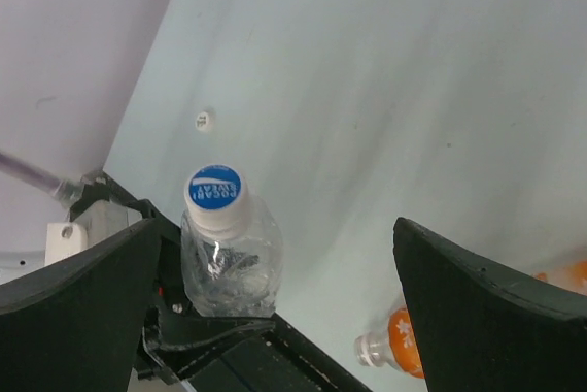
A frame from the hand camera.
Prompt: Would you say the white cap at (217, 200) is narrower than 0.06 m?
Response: Yes.

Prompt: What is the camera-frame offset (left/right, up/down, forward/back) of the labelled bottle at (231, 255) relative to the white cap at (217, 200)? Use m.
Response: Right 0.002 m, down 0.031 m, forward 0.034 m.

